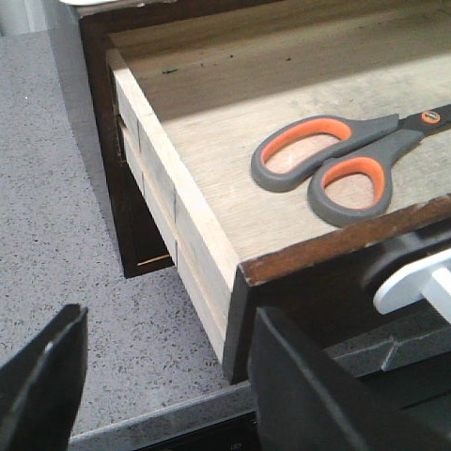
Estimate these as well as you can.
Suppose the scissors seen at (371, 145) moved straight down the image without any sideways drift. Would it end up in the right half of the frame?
yes
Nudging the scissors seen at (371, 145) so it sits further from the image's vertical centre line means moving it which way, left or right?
right
